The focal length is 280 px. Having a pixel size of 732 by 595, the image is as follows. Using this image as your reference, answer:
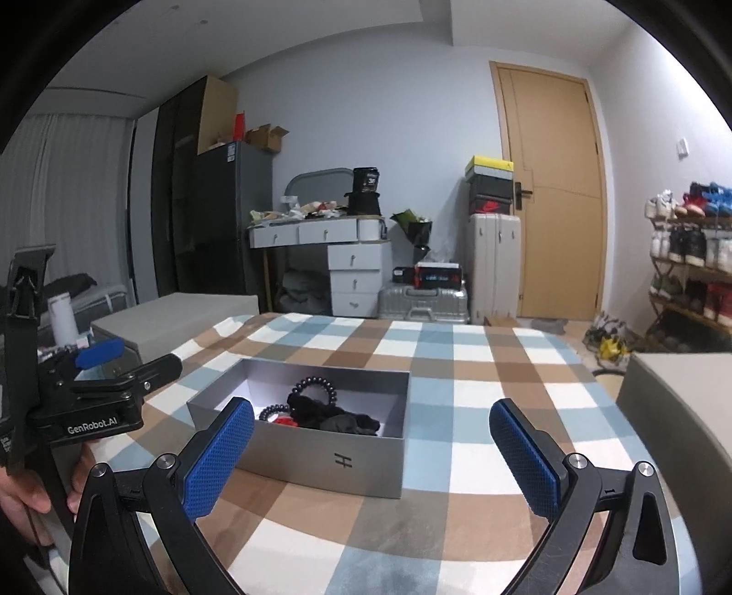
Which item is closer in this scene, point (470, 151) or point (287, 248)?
point (470, 151)

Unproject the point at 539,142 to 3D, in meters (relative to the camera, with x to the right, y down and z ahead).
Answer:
(1.249, -1.326, 1.550)

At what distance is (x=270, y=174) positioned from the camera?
206.5 cm

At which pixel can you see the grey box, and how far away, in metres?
[320,451], 0.176 metres

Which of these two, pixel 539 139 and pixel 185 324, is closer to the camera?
pixel 185 324

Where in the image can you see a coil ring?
(316, 387)

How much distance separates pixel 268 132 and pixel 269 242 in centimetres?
102.3

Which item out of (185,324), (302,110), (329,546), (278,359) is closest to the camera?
(329,546)

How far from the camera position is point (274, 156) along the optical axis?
6.730 feet

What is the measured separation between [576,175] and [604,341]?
51.54 inches

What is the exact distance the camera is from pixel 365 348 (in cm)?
46.7

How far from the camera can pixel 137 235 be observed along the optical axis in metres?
2.126

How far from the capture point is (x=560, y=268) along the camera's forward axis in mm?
1798

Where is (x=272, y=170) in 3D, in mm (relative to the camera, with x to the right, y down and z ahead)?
(-867, -1271, 2087)

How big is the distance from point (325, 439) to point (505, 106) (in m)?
2.398

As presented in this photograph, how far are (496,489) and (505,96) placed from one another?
8.017ft

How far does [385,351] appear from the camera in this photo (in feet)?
1.495

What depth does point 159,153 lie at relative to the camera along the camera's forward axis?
182.4cm

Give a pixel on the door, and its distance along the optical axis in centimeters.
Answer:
[560, 206], 166.0 centimeters

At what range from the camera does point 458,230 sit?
6.286 ft
